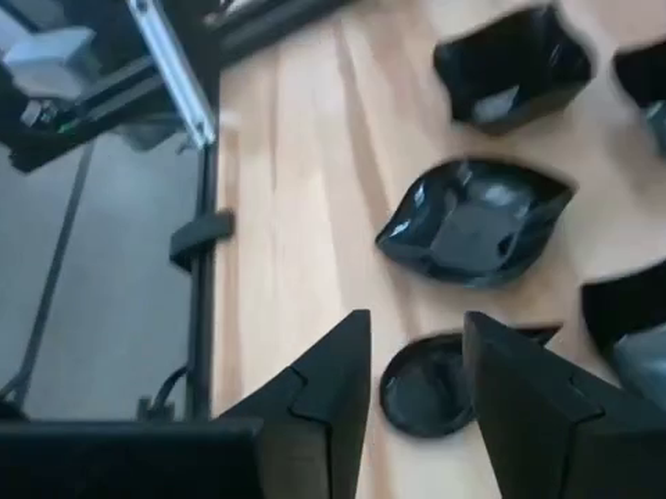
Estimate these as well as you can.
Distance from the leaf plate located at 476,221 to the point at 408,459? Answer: 13.4 cm
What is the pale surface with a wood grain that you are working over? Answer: A wooden tabletop
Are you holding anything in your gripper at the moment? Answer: No, my gripper's jaws are open with nothing held between them.
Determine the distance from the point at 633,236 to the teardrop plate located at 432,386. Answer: 13.1 cm
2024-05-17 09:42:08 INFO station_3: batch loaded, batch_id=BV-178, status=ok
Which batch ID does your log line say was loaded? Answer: The log line says batch BV-178 was loaded.
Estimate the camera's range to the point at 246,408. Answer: 6.3 cm
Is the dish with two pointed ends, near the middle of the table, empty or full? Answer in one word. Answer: Empty
